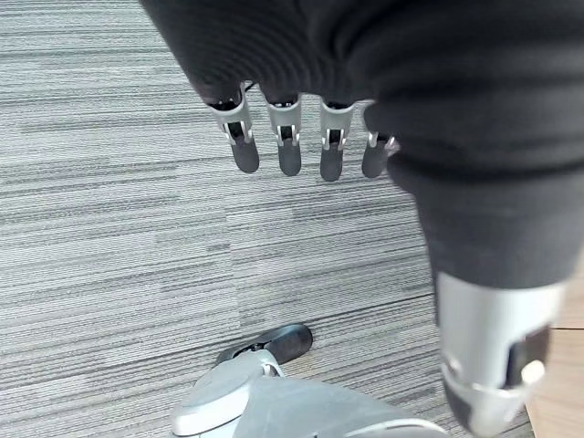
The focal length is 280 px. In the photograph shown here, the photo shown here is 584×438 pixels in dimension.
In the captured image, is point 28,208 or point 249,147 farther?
point 28,208

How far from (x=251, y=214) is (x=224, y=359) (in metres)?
0.290

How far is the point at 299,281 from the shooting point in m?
0.602

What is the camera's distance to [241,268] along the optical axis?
587mm

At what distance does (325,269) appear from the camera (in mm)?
616

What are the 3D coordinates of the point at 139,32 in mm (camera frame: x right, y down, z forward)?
(-361, -461, 648)

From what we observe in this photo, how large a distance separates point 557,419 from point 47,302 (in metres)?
0.996

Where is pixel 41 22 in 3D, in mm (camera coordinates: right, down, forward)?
(-559, -464, 609)

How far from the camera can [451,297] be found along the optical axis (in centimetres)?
6.4

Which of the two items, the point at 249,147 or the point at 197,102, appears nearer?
the point at 249,147

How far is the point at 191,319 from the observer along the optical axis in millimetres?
555

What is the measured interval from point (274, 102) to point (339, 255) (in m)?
0.515

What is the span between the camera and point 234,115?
12.2 centimetres

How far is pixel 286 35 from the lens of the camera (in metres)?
0.062

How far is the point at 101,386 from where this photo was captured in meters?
0.511

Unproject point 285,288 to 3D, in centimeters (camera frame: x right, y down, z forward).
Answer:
(-2.8, 11.1, 59.4)

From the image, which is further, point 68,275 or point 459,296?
point 68,275

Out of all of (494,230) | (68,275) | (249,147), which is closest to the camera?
(494,230)

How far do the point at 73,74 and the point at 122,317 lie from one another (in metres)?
0.518

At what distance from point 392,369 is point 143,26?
94.6cm

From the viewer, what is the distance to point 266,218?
61.5 cm

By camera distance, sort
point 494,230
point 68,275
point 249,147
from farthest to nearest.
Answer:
point 68,275 → point 249,147 → point 494,230

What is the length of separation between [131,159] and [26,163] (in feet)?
0.622
